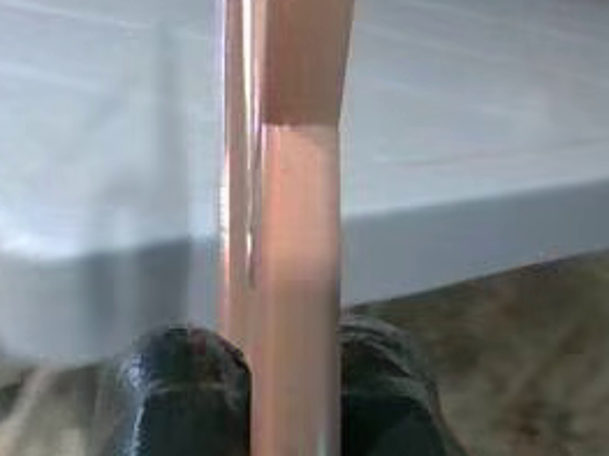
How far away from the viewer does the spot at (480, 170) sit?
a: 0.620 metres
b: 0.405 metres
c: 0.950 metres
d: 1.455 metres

b

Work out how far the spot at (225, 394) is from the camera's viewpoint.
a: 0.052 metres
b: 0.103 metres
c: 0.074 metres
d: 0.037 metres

c

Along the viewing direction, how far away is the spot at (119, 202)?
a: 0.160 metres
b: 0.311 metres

b

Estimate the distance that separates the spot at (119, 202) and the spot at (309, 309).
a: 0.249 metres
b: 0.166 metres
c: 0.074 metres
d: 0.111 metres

a

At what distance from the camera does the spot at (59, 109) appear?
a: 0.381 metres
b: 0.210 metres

a

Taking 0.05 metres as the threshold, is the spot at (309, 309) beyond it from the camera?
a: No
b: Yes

b

